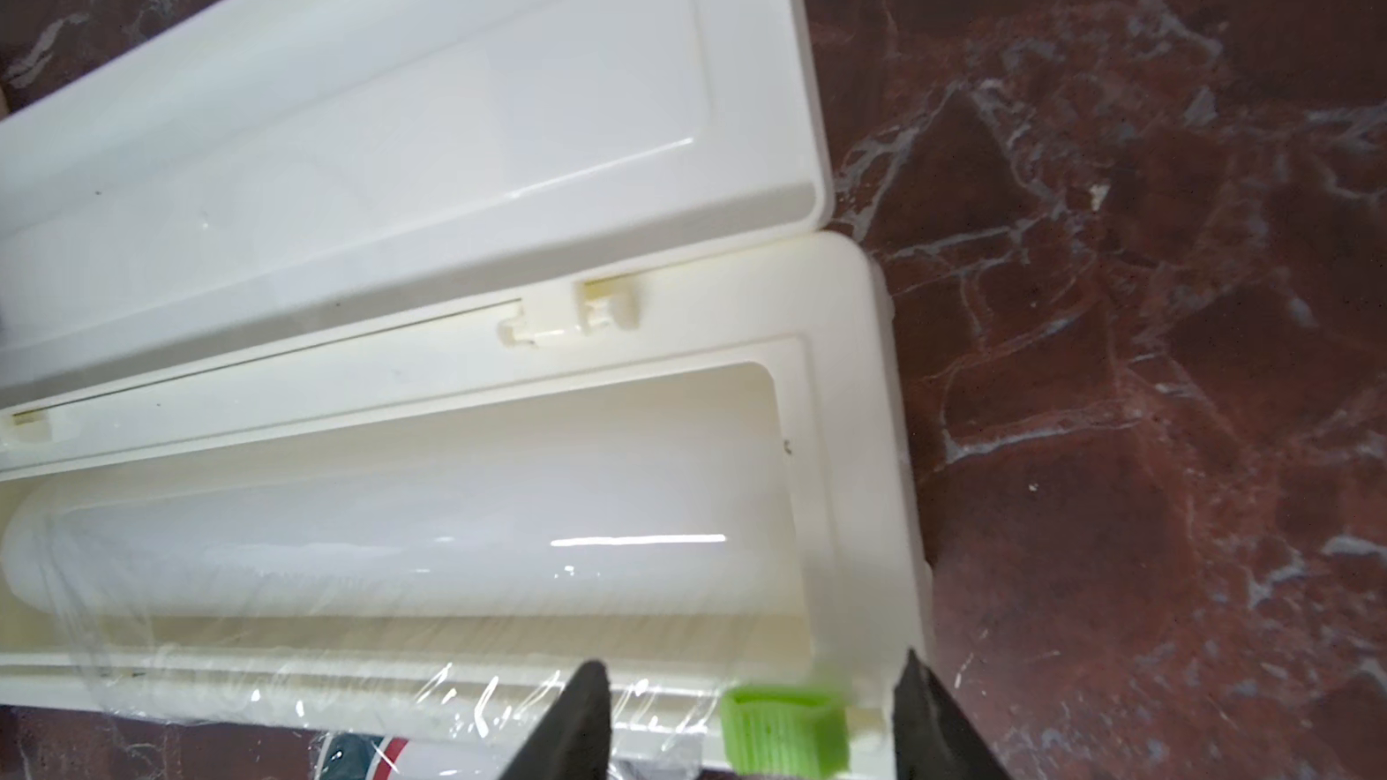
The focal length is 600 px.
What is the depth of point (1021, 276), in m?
0.166
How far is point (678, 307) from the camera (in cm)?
10.5
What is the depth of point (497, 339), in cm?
10.8
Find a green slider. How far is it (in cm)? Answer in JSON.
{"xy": [782, 731], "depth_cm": 10.0}
